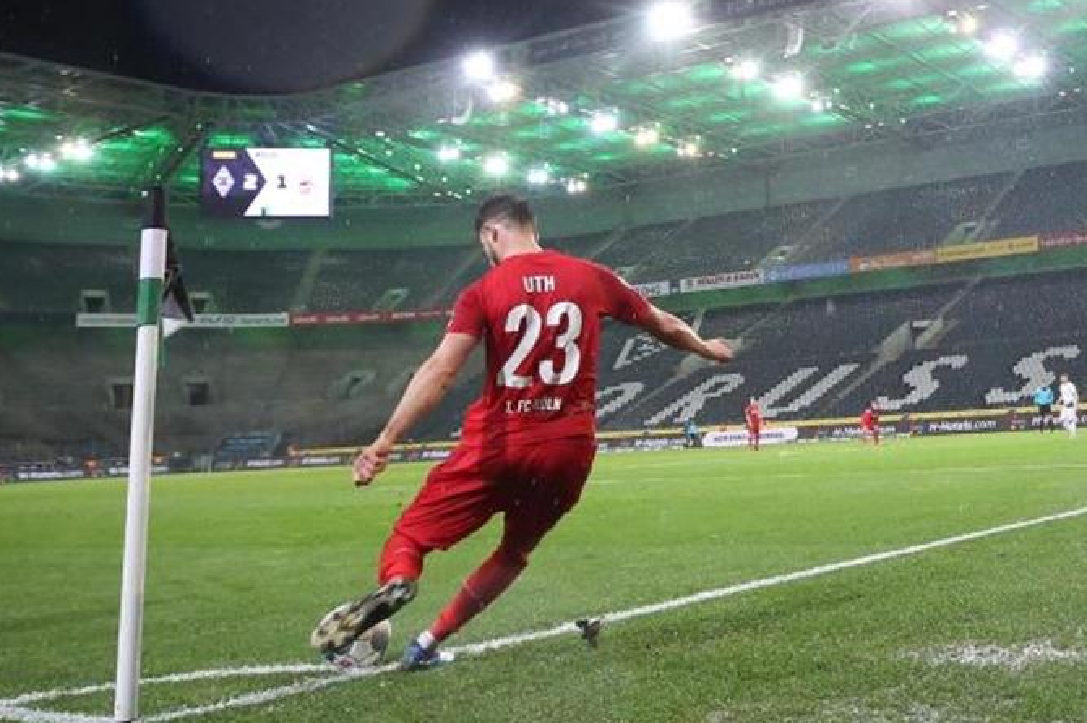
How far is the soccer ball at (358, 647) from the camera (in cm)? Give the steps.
Endpoints: (329, 662), (391, 626)
Physical size ~ 24.2 cm
Apparent size = sqrt((391 - 329)**2 + (662 - 626)**2) = 72 px
Focal length ~ 1230 px
Distance = focal length * physical size / apparent size = 1230 * 24.2 / 72 = 413.4 cm
